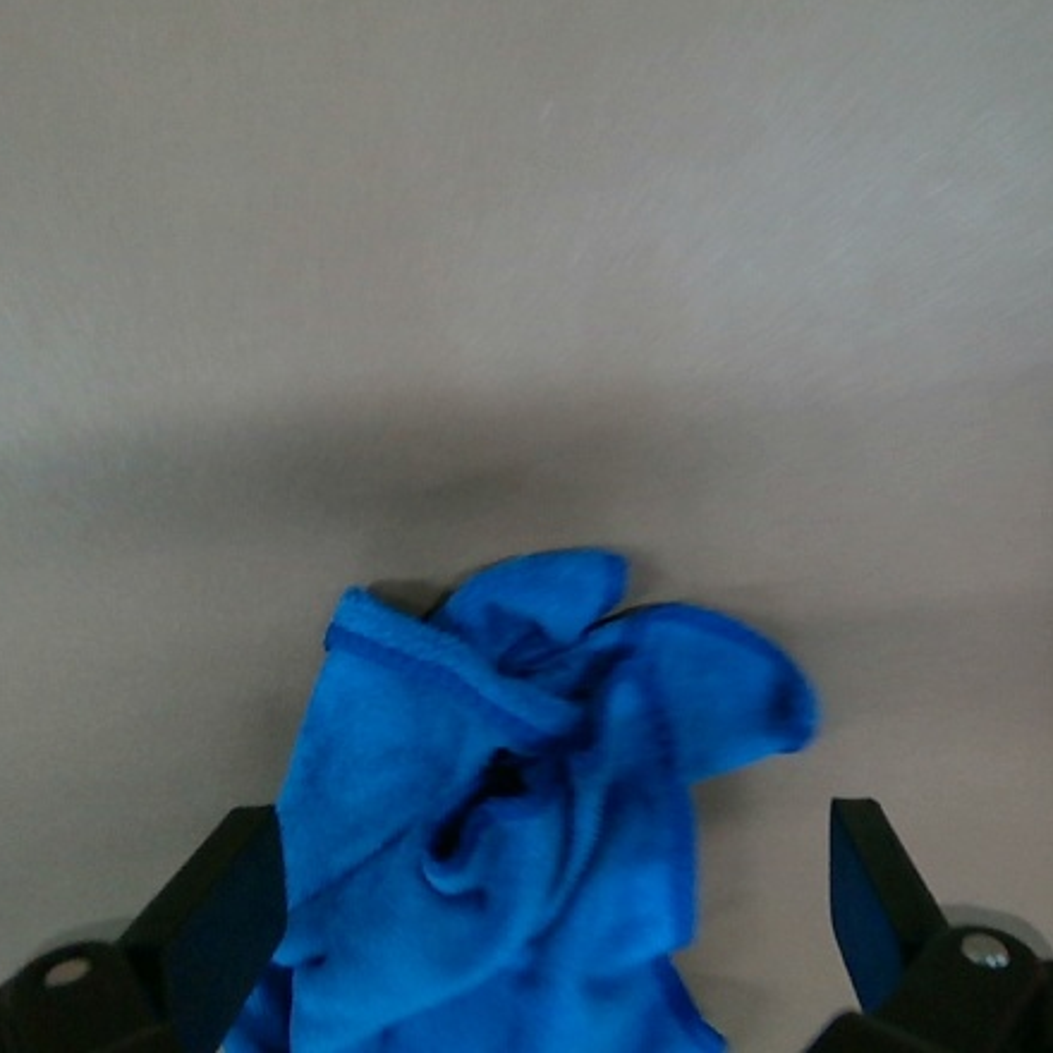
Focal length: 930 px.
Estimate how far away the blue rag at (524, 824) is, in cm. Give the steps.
Real size ≈ 9.3 cm
Opposite edges: (289, 774), (696, 862)
Apparent size = √((696 - 289)² + (862 - 774)²) = 416 px
Distance from the camera = focal length · real size / apparent size = 930 · 9.3 / 416 = 20.8 cm
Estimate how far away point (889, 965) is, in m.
0.115
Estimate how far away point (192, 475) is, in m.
0.218
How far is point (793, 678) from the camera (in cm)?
21.7
